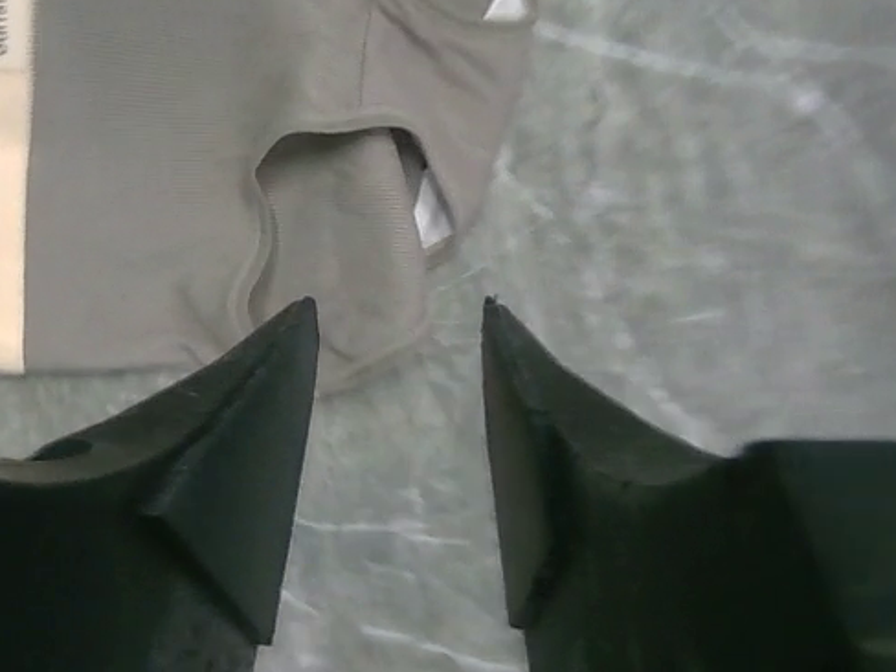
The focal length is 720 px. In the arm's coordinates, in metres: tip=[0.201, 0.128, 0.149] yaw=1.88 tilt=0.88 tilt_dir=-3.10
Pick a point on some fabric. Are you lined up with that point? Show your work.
Fabric: pixel (226, 22)
Where the gripper would land, going straight down: (297, 263)
Offset right in the picture ≈ -0.027 m
Offset up in the picture ≈ 0.095 m
Picture right, in the arm's axes = (cos(yaw), sin(yaw)) = (cos(1.88), sin(1.88)) = (-0.304, 0.953)
Picture up, in the arm's axes = (-sin(yaw), cos(yaw)) = (-0.953, -0.304)
Move = offset right × picture right + offset up × picture up = -0.027 × (-0.304, 0.953) + 0.095 × (-0.953, -0.304) = (-0.082, -0.055) m
Target = tip + move = (0.201, 0.128) + (-0.082, -0.055) = (0.119, 0.073) m
Distance to move = √((-0.082)² + (-0.055)²) = 0.099 m
Lined up (within 0.02 m)? 0.099 ≥ 0.02, so no
